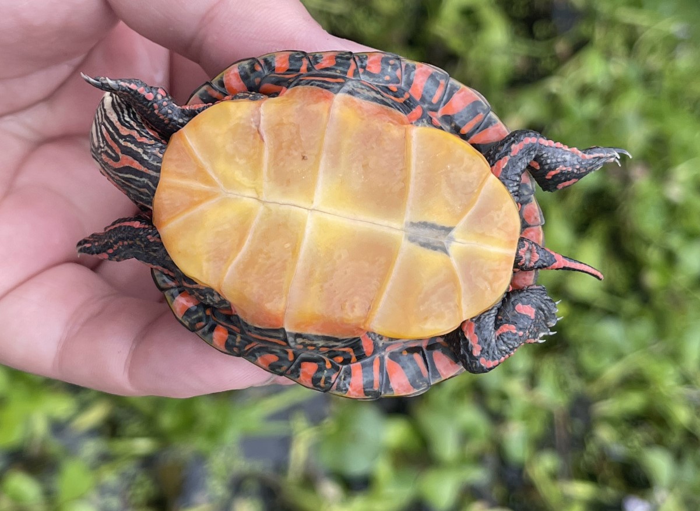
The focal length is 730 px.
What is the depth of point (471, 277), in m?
0.160
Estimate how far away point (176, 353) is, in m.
0.195
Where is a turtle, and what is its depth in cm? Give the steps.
Pixel: (337, 218)
Opposite edges: (98, 164), (602, 277)
Size in pixels = sqrt((602 - 98)^2 + (277 - 164)^2) = 517 px
Real size ≈ 11.3 cm
Depth = focal length * real size / size in pixels = 730 * 11.3 / 517 = 16.0 cm
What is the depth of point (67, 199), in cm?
21.4
